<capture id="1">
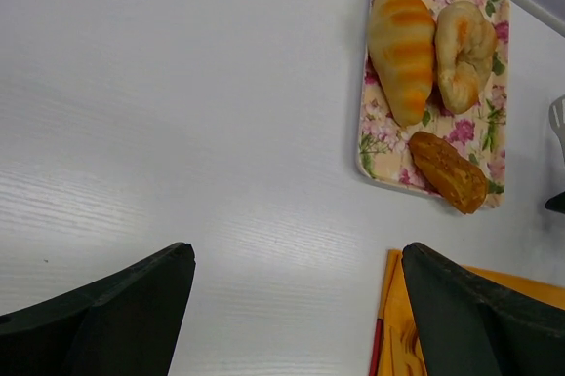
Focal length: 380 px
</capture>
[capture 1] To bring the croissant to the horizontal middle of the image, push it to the left.
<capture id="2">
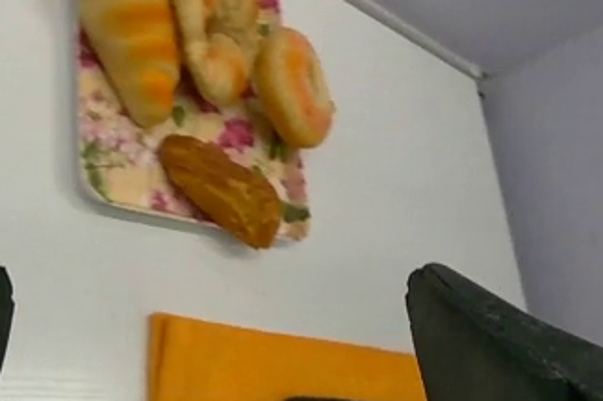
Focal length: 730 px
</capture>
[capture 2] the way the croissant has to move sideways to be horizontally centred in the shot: right.
